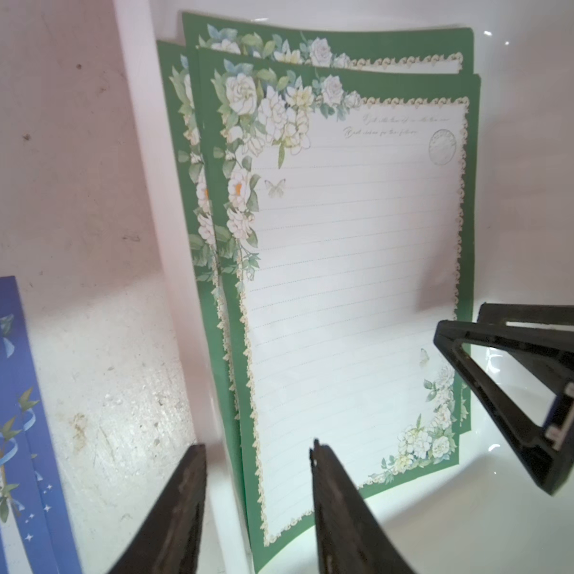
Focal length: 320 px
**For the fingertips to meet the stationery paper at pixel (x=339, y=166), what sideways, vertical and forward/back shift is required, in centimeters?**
4.5 cm right, 6.2 cm up and 12.1 cm forward

